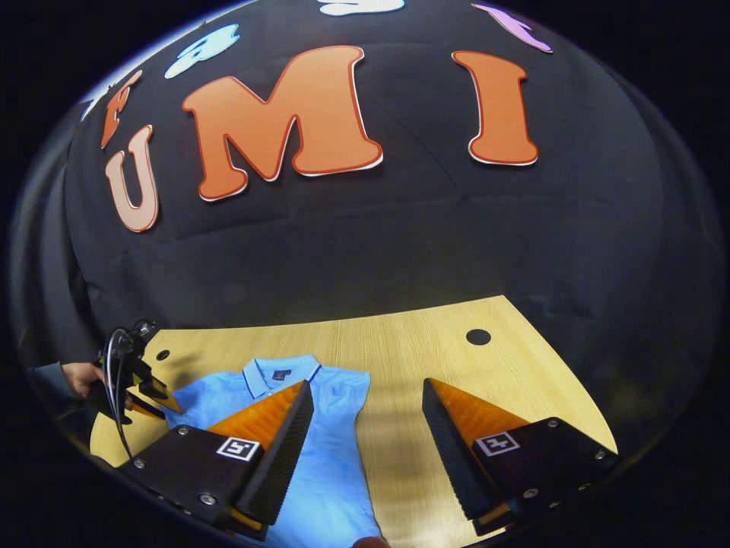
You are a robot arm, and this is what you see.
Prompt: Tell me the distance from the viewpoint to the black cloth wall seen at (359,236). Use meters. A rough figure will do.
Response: ~0.45 m

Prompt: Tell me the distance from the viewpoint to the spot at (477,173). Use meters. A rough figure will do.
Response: ~0.38 m

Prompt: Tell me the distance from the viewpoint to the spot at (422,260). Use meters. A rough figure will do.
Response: ~0.49 m

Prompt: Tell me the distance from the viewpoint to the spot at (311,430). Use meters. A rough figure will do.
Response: ~0.29 m

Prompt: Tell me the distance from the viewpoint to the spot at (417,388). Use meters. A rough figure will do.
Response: ~0.36 m

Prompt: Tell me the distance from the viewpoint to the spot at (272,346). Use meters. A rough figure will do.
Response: ~0.51 m

